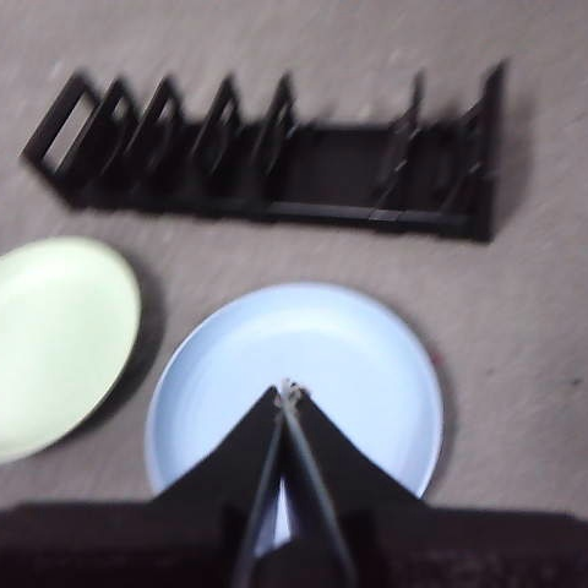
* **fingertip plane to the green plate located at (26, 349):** 12.4 inches
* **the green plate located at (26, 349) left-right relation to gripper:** left
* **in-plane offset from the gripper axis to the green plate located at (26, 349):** left by 9.0 inches, then down by 5.8 inches
